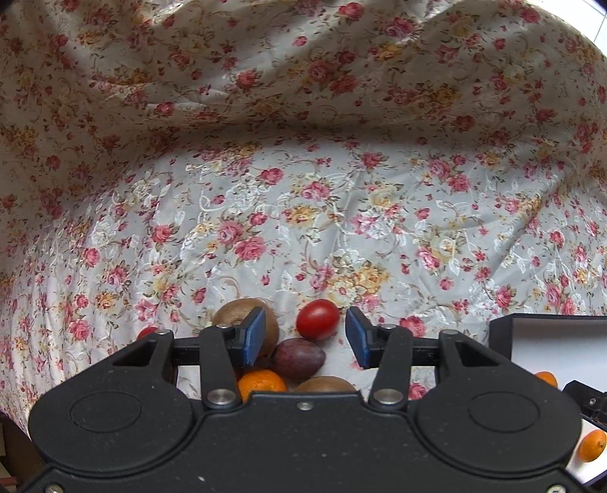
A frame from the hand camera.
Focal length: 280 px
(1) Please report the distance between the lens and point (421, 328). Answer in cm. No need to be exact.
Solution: 23 cm, roughly.
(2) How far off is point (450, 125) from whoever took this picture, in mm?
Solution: 291 mm from the camera.
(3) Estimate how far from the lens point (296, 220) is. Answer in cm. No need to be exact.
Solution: Point (296, 220) sits about 28 cm away.
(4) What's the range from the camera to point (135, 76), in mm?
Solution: The depth is 251 mm.
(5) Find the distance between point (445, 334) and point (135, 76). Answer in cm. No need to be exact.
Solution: Best guess: 39 cm.
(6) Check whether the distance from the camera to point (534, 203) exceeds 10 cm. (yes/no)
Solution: Yes
